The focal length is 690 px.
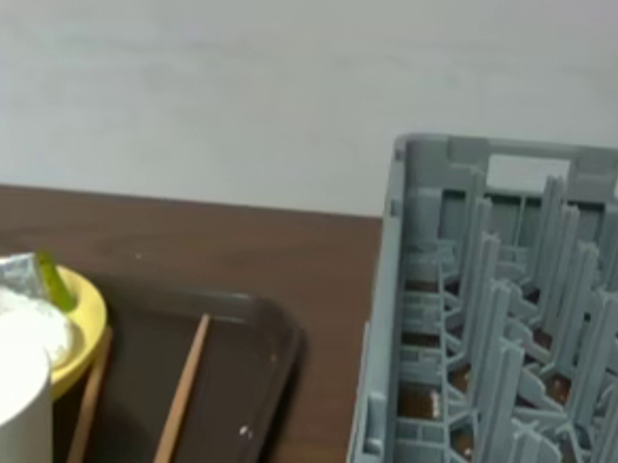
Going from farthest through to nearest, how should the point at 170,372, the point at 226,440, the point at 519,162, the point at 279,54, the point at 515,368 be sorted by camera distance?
the point at 279,54 > the point at 519,162 > the point at 170,372 > the point at 226,440 > the point at 515,368

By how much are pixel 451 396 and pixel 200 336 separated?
0.161 meters

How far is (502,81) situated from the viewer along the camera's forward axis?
0.567 metres

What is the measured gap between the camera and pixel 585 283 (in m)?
0.400

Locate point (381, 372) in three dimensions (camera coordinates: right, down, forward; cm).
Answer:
(2.7, 5.3, 25.5)

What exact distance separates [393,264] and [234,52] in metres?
0.324

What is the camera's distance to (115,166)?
2.126 feet

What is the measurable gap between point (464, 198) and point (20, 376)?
35.9 centimetres

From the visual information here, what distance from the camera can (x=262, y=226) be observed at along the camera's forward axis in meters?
0.607

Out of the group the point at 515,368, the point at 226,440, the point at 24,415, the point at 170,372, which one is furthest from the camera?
the point at 170,372

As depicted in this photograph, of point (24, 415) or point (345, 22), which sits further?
point (345, 22)

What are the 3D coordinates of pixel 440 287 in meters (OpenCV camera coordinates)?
(0.092, 0.040, 0.482)

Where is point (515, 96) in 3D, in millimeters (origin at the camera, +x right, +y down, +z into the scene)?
(169, -110, 571)

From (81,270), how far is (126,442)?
20.3 cm

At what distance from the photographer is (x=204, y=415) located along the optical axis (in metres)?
0.376

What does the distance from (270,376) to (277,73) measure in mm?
287

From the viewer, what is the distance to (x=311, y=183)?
62.7cm

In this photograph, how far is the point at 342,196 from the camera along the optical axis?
628mm

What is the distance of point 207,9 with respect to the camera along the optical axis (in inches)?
22.77

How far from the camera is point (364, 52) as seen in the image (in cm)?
57.4

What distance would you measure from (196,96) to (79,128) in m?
0.118

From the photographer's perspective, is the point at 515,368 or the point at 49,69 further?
the point at 49,69
